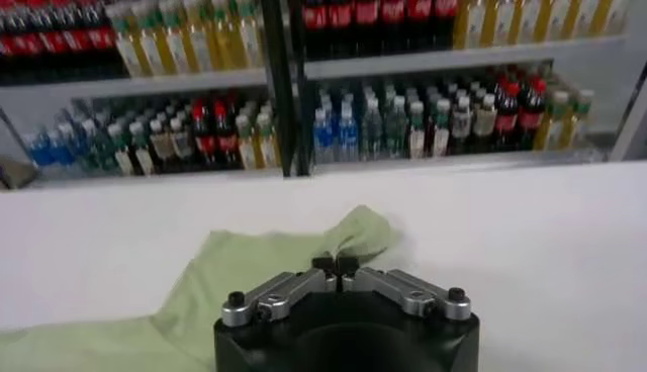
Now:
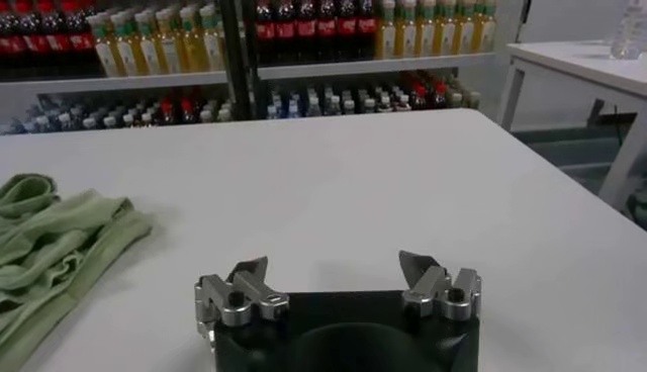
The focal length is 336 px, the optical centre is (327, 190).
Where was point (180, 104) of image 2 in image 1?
[213, 108]
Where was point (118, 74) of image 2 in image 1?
[143, 74]
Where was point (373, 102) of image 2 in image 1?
[447, 105]
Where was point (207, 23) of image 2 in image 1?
[244, 10]
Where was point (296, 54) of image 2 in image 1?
[353, 45]
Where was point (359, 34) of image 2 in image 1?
[435, 18]
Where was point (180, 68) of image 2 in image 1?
[212, 66]
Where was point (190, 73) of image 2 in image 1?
[224, 71]
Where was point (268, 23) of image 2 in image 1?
[319, 7]
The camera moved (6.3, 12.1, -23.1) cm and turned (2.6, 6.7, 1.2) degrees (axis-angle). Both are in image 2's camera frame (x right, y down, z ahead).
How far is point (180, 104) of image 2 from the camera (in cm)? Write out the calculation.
Match in image 1: (213, 108)
Lens distortion: small
Without the rotation = (213, 108) rotated by (-2.6, -6.7, -1.2) degrees = (167, 123)
Disparity in y = 123 - 104 = 19 px
Pixels from centre = 123 - 190 = -67 px
Depth = (focal length * move down - pixels from centre * move ahead) / disparity = (336 * 12.1 - (-67) * (-23.1)) / 19 = (4065.6 - 1547.7) / 19 = 2517.9 / 19 = 132.5 cm
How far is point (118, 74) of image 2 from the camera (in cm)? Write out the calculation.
Match in image 1: (143, 74)
Lens distortion: small
Without the rotation = (143, 74) rotated by (-2.6, -6.7, -1.2) degrees = (89, 87)
Disparity in x = 89 - 118 = -29 px
Pixels from centre = 89 - 327 = -238 px
Depth = (focal length * move right - pixels from centre * move ahead) / disparity = (336 * 6.3 - (-238) * (-23.1)) / (-29) = (2116.8 - 5497.8) / (-29) = -3381 / (-29) = 116.6 cm
